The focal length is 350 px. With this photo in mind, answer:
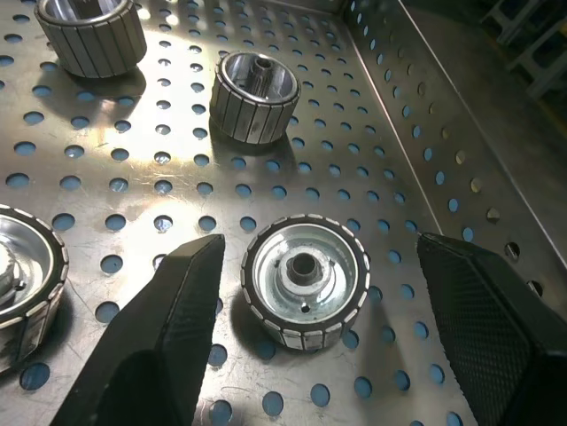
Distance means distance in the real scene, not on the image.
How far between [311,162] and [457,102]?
7.4cm

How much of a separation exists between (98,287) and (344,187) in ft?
0.343

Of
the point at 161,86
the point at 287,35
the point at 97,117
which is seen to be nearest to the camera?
the point at 97,117

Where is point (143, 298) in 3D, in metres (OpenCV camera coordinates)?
(-0.028, 0.017, 0.069)

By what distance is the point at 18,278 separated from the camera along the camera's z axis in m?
0.081

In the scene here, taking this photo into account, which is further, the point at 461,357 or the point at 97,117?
the point at 97,117

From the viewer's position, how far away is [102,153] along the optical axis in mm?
133

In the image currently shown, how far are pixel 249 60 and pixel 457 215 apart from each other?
0.372 ft

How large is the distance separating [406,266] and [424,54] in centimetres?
11.4

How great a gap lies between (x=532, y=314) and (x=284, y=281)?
0.197 ft

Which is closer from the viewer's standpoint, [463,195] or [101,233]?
[101,233]

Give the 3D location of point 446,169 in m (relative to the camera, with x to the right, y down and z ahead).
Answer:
(0.076, -0.021, 0.163)

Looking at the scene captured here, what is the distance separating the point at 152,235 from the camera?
0.121 meters

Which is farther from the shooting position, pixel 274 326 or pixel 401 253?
pixel 401 253

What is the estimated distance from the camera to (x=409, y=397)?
0.372 ft

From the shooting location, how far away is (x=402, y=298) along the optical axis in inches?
5.24

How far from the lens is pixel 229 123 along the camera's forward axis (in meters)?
0.149

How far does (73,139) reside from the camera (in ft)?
0.433

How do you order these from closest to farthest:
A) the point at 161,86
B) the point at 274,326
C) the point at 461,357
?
the point at 461,357 → the point at 274,326 → the point at 161,86

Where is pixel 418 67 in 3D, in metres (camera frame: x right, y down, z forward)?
(0.071, -0.079, 0.185)

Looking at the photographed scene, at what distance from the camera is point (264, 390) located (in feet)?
0.336

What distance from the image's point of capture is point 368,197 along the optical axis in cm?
15.9

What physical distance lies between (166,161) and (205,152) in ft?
0.055
